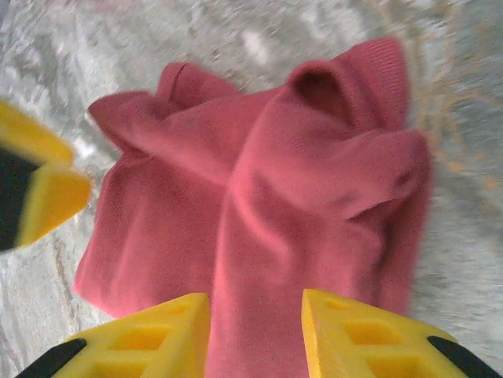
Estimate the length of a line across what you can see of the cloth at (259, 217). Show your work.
True span ≈ 19.3 cm
Endpoints: (91, 238), (428, 197)
Span in pixels = √((428 - 91)² + (238 - 197)²) = 339 px
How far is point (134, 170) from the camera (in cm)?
19.4
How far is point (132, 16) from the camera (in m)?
0.278
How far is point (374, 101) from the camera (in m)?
0.144
